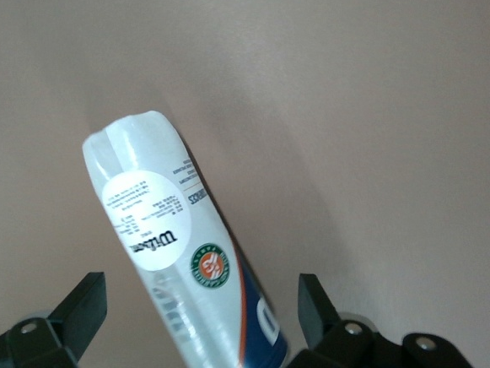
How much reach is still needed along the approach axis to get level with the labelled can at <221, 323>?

Looks like 2.0 inches.

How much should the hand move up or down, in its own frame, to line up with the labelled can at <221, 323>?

Move the gripper 1.8 inches down.

